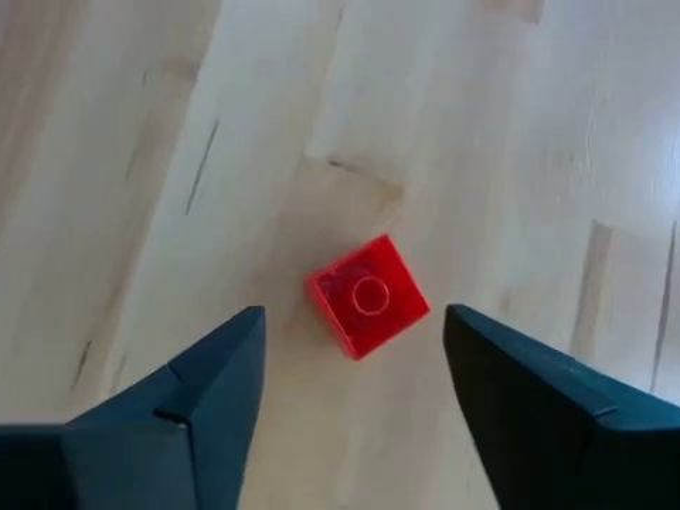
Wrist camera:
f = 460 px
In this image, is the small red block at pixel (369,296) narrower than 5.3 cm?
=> yes
